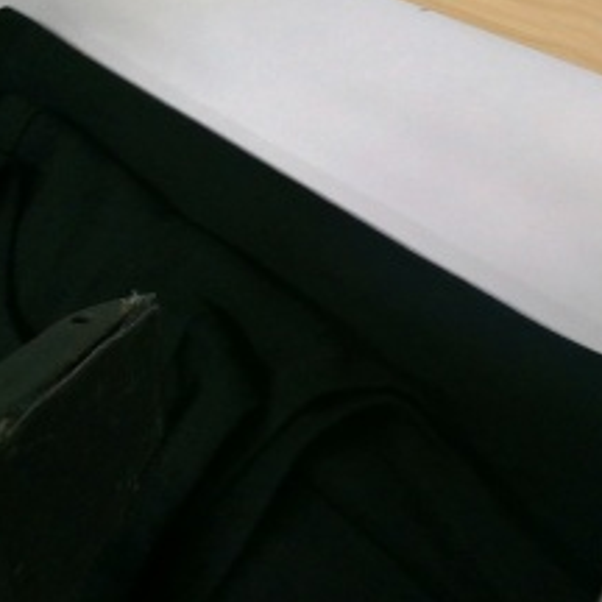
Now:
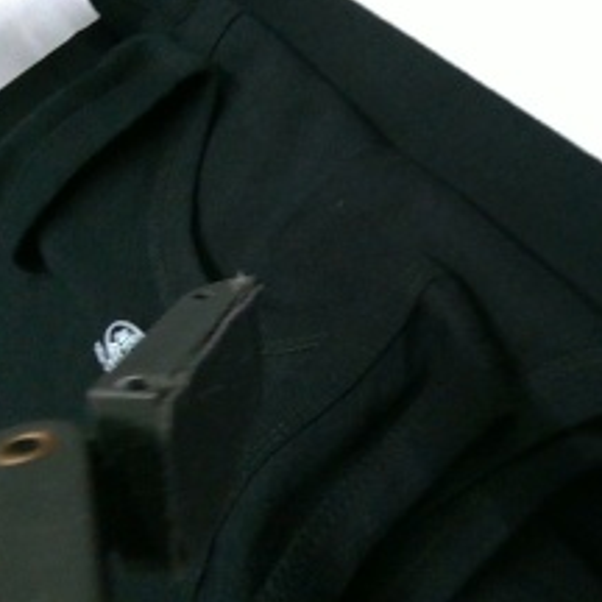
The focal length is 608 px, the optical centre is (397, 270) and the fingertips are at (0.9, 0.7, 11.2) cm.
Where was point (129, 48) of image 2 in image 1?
out of view
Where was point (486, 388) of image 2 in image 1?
[238, 392]
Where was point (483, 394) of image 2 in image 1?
[236, 397]
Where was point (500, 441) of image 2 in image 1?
[252, 429]
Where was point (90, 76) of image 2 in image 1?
out of view
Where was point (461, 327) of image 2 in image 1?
[217, 349]
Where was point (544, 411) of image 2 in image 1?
[285, 401]
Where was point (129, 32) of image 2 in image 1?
out of view
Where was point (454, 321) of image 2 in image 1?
[213, 346]
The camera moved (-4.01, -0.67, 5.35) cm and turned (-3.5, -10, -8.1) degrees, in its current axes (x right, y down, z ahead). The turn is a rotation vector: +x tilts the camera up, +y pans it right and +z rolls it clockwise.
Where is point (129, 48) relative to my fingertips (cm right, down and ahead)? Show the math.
Match in image 1: out of view, so can't triangulate
Estimated depth: about 25.8 cm
Right of the camera: about -11.5 cm
Down from the camera: about -9.5 cm
Offset = (right, down, depth) - fingertips = (-11.5, -9.5, 25.8) - (0.9, 0.7, 11.2) = (-12.4, -10.2, 14.6) cm
Would closing now pinch that exact spot? no
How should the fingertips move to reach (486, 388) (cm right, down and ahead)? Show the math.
Match in image 1: (238, 392)
Lens distortion: small
Without the rotation = (238, 392) rotated by (3.5, 10, 8.1) degrees = (336, 335)
Parallax in x = 336 - 486 = -150 px
Pixels from centre = 336 - 397 = -61 px
Depth = (focal length * move right - pixels from centre * move ahead) / parallax = (608 * (-4.01) - (-61) * 5.35) / (-150) = (-2438.08 - (-326.35)) / (-150) = -2111.73 / (-150) = 14.1 cm
Right of the camera = (x - centre x) * depth / focal length = (486 - 397) * 14.1 / 608 = 2.1 cm
Down from the camera = (y - centre y) * depth / focal length = (388 - 270) * 14.1 / 608 = 2.7 cm
Offset = (right, down, depth) - fingertips = (2.1, 2.7, 14.1) - (0.9, 0.7, 11.2) = (1.2, 2.0, 2.9) cm
Would closing now pinch that exact spot? no
